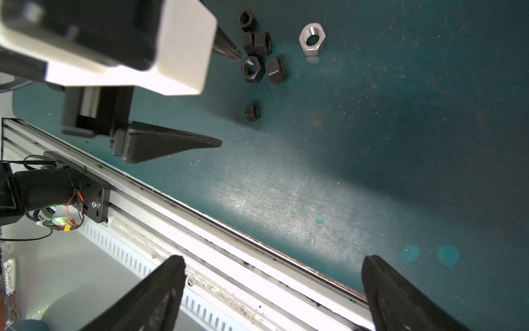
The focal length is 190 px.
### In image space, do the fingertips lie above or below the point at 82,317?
above

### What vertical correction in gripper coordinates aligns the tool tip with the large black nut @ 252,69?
up: 0.081 meters

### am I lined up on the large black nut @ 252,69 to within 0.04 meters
no

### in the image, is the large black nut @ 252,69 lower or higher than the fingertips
higher

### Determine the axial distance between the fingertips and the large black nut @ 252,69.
about 0.179 meters

